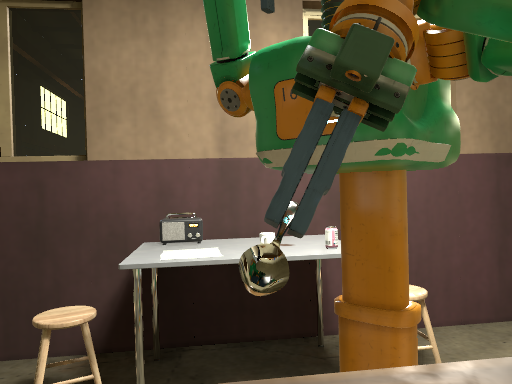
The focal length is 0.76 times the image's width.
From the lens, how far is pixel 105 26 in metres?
2.591

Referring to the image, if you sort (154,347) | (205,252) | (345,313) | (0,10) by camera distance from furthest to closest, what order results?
(0,10) → (154,347) → (205,252) → (345,313)

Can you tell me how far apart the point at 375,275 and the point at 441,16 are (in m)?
0.492

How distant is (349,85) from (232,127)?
8.063 feet

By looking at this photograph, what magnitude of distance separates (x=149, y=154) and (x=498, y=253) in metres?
2.650

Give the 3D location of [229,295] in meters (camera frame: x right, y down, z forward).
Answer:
(-0.182, 0.709, 2.706)

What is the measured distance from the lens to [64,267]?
2.567 meters

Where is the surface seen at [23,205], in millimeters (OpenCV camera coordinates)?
(-1491, 87, 2532)

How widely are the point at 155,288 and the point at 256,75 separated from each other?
2085 mm

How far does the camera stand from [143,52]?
2.623 m

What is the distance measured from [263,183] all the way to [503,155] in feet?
6.019

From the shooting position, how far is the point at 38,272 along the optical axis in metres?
2.546

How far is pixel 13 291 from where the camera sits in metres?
2.528

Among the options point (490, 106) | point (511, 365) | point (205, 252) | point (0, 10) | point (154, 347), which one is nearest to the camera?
point (511, 365)

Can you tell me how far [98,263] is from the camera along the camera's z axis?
8.510 feet

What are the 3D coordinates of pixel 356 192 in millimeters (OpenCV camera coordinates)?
(186, 1, 731)

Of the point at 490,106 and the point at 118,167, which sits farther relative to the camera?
the point at 490,106

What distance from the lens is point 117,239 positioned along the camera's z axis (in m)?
2.609

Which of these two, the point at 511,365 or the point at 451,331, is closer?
the point at 511,365

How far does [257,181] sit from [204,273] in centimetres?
72.4

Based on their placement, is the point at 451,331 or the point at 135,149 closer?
the point at 135,149

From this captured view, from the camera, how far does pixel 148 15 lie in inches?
103.39

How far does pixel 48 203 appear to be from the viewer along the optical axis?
255.2 cm
